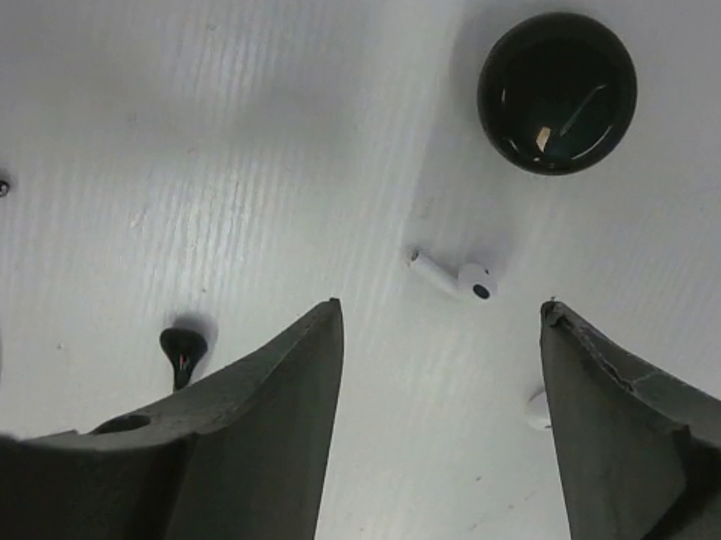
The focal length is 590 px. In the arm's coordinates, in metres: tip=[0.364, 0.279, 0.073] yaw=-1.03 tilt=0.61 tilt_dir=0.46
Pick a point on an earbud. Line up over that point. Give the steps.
Earbud: pixel (470, 282)
Spot straight below the gripper: (433, 246)
Offset right in the picture ≈ 0.013 m
Offset up in the picture ≈ -0.014 m
Picture right, in the arm's axes = (cos(yaw), sin(yaw)) = (cos(-1.03), sin(-1.03)) = (0.515, -0.857)
Picture up, in the arm's axes = (-sin(yaw), cos(yaw)) = (0.857, 0.515)
Move = offset right × picture right + offset up × picture up = 0.013 × (0.515, -0.857) + (-0.014) × (0.857, 0.515) = (-0.005, -0.018) m
Goal = tip + move = (0.364, 0.279) + (-0.005, -0.018) = (0.359, 0.261) m
Distance to move = √((-0.005)² + (-0.018)²) = 0.019 m
Already lined up (within 0.02 m)? 0.019 < 0.02, so yes
